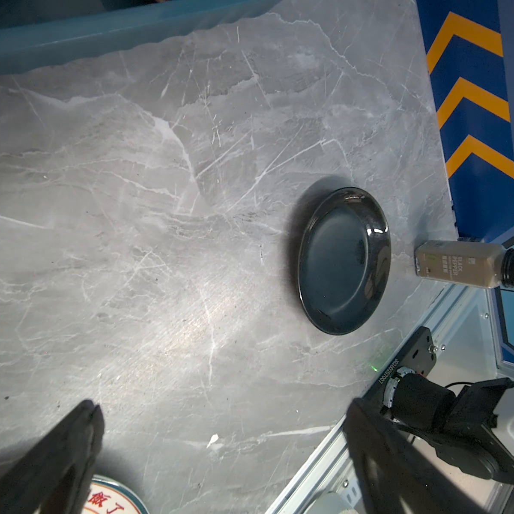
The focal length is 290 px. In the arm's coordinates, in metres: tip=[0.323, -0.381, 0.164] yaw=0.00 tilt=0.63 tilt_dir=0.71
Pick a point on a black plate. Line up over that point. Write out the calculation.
Black plate: pixel (343, 262)
Where the gripper would land: (128, 310)
Offset right in the image ≈ 0.239 m
Offset up in the image ≈ 0.021 m
Image right, in the arm's axes = (cos(yaw), sin(yaw)) = (cos(0.00), sin(0.00)) = (1.000, 0.000)
Image up, in the arm's axes = (-sin(yaw), cos(yaw)) = (0.000, 1.000)
Move = offset right · image right + offset up · image up = 0.239 · (1.000, 0.000) + 0.021 · (0.000, 1.000) = (0.239, 0.021) m
New position = tip + move = (0.323, -0.381) + (0.239, 0.021) = (0.562, -0.360) m
Length of the move = √(0.239² + 0.021²) = 0.240 m
Lined up already (within 0.02 m)? 0.240 ≥ 0.02, so no
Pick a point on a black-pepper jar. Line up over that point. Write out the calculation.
Black-pepper jar: pixel (463, 264)
Where the gripper would land: (128, 310)
Offset right in the image ≈ 0.391 m
Offset up in the image ≈ 0.015 m
Image right, in the arm's axes = (cos(yaw), sin(yaw)) = (cos(0.00), sin(0.00)) = (1.000, 0.000)
Image up, in the arm's axes = (-sin(yaw), cos(yaw)) = (0.000, 1.000)
Move = offset right · image right + offset up · image up = 0.391 · (1.000, 0.000) + 0.015 · (0.000, 1.000) = (0.391, 0.015) m
New position = tip + move = (0.323, -0.381) + (0.391, 0.015) = (0.714, -0.366) m
Length of the move = √(0.391² + 0.015²) = 0.391 m
Lined up already (within 0.02 m)? 0.391 ≥ 0.02, so no
